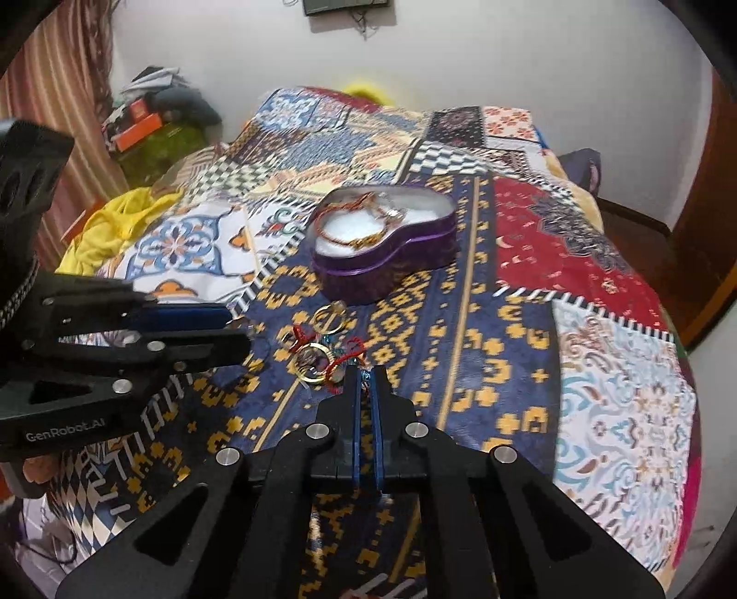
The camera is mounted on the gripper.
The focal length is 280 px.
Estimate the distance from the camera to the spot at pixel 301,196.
Looking through the camera, the spot at pixel 301,196 is about 27.0 centimeters away.
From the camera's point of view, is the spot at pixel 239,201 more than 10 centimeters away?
yes
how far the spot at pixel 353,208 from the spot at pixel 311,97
As the crow flies, the spot at pixel 353,208 to the spot at pixel 311,97 is 54.3 centimeters.
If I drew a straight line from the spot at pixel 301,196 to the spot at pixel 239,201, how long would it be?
Taking depth into account, the spot at pixel 301,196 and the spot at pixel 239,201 are 7.7 centimeters apart.
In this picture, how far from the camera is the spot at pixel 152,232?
In camera coordinates, the spot at pixel 152,232 has a depth of 21.1 centimeters.
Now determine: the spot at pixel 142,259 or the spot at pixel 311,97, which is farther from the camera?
Ranking the spot at pixel 142,259 and the spot at pixel 311,97 by depth, the farther comes out as the spot at pixel 311,97.
